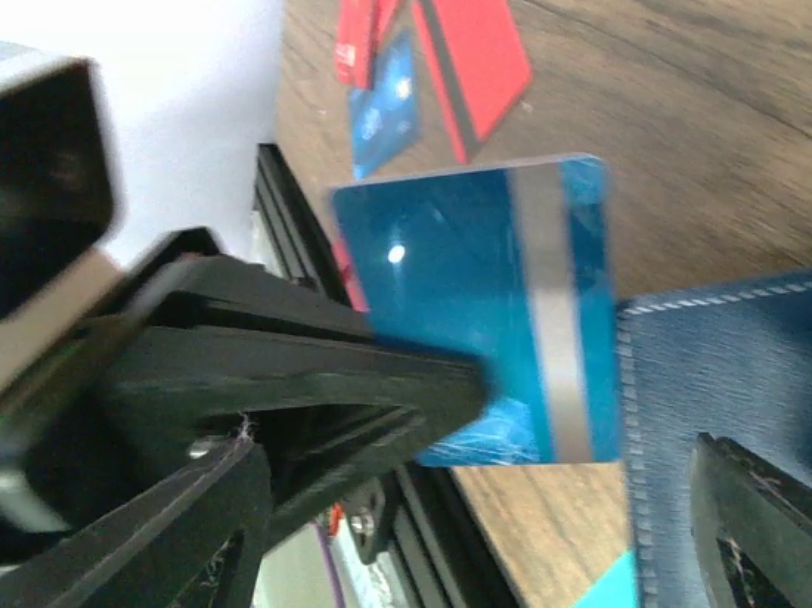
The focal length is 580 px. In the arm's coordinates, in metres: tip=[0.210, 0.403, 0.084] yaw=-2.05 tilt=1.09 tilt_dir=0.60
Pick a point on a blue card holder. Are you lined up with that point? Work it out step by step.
Blue card holder: at (772, 363)
Going straight down, the gripper lands at: (670, 431)
Offset right in the picture ≈ 0.017 m
Offset up in the picture ≈ 0.015 m
Picture right, in the arm's axes = (cos(yaw), sin(yaw)) = (cos(-2.05), sin(-2.05)) = (-0.461, -0.887)
Picture up, in the arm's axes = (-sin(yaw), cos(yaw)) = (0.887, -0.461)
Move = offset right * picture right + offset up * picture up = 0.017 * (-0.461, -0.887) + 0.015 * (0.887, -0.461) = (0.005, -0.022) m
Goal = tip + move = (0.210, 0.403) + (0.005, -0.022) = (0.215, 0.381) m
Length of the move = sqrt(0.005^2 + (-0.022)^2) = 0.023 m
Lined up (within 0.02 m)? 0.023 >= 0.02, so no
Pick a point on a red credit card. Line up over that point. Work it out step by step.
Red credit card: at (467, 31)
Going straight down, the gripper lands at: (670, 431)
Offset right in the picture ≈ -0.109 m
Offset up in the picture ≈ 0.123 m
Picture right, in the arm's axes = (cos(yaw), sin(yaw)) = (cos(-2.05), sin(-2.05)) = (-0.461, -0.887)
Picture up, in the arm's axes = (-sin(yaw), cos(yaw)) = (0.887, -0.461)
Move = offset right * picture right + offset up * picture up = -0.109 * (-0.461, -0.887) + 0.123 * (0.887, -0.461) = (0.159, 0.040) m
Goal = tip + move = (0.210, 0.403) + (0.159, 0.040) = (0.369, 0.443) m
Length of the move = sqrt(0.159^2 + 0.040^2) = 0.164 m
Already lined up (within 0.02 m)? 0.164 >= 0.02, so no
